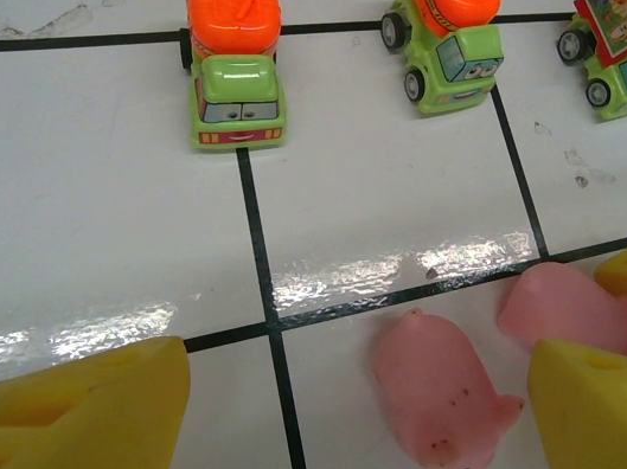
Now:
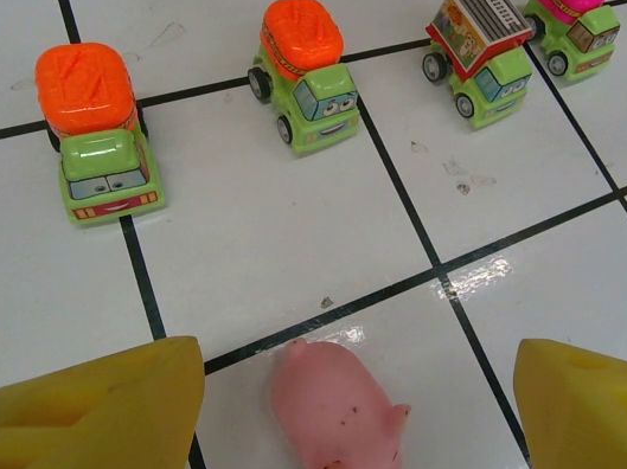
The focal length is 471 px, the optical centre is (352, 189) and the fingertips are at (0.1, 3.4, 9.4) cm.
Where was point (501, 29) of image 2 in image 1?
out of view
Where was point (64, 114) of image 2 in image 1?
[213, 29]
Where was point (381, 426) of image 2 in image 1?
[489, 414]
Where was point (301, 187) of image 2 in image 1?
[420, 150]
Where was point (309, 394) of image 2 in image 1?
[423, 368]
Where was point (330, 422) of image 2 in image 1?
[441, 399]
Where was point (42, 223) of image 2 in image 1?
[159, 140]
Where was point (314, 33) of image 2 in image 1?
out of view
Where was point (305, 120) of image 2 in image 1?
[444, 79]
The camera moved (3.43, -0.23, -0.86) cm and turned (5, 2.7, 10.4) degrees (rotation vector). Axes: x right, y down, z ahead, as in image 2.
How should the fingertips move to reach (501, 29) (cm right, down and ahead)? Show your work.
Same point in image 1: out of view, so can't triangulate
Depth by eye ≈ 18.6 cm
Right of the camera = (x − centre x) × depth / focal length = (501 − 352) × 18.6 / 471 = 5.9 cm
Down from the camera = (y − centre y) × depth / focal length = (29 − 189) × 18.6 / 471 = -6.3 cm
Offset = (right, down, depth) − fingertips = (5.9, -6.3, 18.6) − (0.1, 3.4, 9.4) = (5.8, -9.7, 9.2) cm
Would closing now pinch that exact spot? no
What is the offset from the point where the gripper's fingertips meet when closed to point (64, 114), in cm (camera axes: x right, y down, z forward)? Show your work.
Same point in image 1: (213, 29)
Lens distortion: small
With the camera's turn undone = (213, 29) rotated by (-5, -2.7, -10.4) degrees = (169, 100)
Disparity in x = 169 − 64 = 105 px
Pixels from centre = 169 − 352 = -183 px
Depth = (focal length × move right − pixels from centre × move ahead) / disparity = (471 × 3.43 − (-183) × (-0.86)) / 105 = (1615.53 − 157.38) / 105 = 1458.15 / 105 = 13.9 cm
Right of the camera = (x − centre x) × depth / focal length = (64 − 352) × 13.9 / 471 = -8.5 cm
Down from the camera = (y − centre y) × depth / focal length = (114 − 189) × 13.9 / 471 = -2.2 cm
Offset = (right, down, depth) − fingertips = (-8.5, -2.2, 13.9) − (0.1, 3.4, 9.4) = (-8.6, -5.6, 4.5) cm
Would closing now pinch that exact spot? no
